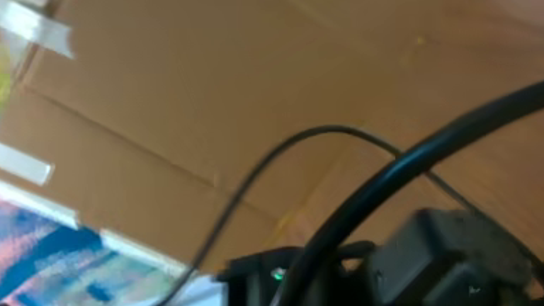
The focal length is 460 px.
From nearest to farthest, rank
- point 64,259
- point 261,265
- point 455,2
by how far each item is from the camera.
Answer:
1. point 261,265
2. point 455,2
3. point 64,259

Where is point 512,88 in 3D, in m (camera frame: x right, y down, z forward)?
(0.320, -0.085, 0.633)

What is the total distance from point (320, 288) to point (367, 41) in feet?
2.293

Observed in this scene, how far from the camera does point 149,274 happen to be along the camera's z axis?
100.9cm

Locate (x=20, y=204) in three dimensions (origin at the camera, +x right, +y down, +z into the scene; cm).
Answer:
(-50.9, 10.4, 90.1)

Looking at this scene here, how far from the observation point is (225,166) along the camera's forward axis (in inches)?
36.97

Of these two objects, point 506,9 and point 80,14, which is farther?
point 80,14

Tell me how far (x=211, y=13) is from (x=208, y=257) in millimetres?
512

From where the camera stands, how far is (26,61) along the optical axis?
2.668 ft

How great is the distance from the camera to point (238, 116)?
0.906 metres

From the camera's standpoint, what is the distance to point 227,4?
83.2 centimetres

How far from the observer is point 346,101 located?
92.5 centimetres

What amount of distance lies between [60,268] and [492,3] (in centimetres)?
97.3

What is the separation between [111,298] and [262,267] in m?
0.860

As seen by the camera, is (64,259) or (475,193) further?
(64,259)

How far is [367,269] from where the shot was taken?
0.279m

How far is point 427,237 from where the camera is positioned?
0.813 feet

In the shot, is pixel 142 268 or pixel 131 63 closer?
pixel 131 63

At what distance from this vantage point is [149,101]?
869 mm

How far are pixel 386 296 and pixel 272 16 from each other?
68.1 centimetres

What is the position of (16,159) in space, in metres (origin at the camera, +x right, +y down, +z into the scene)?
(-0.495, 0.012, 0.869)

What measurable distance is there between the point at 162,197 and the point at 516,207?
0.655 m

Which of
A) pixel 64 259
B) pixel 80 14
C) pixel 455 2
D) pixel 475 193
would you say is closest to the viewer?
pixel 475 193
